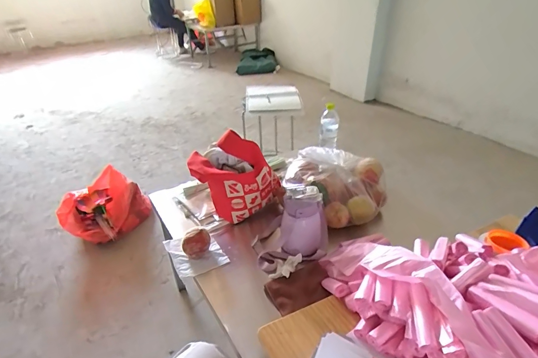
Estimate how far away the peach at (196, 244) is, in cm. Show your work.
Edges: (196, 227), (196, 258)
Real size ~ 8.7 cm
Size in pixels = 258 - 227 = 31 px
Focal length ~ 340 px
Depth = focal length * real size / size in pixels = 340 * 8.7 / 31 = 95.4 cm
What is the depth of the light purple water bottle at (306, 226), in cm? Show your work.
Edges: (303, 185), (303, 257)
Real size ~ 18.8 cm
Size in pixels = 257 - 185 = 72 px
Depth = focal length * real size / size in pixels = 340 * 18.8 / 72 = 88.8 cm
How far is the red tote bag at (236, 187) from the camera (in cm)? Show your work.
Edges: (218, 139), (262, 208)
Real size ~ 24.7 cm
Size in pixels = sqrt((262 - 218)**2 + (208 - 139)**2) = 82 px
Depth = focal length * real size / size in pixels = 340 * 24.7 / 82 = 102.4 cm
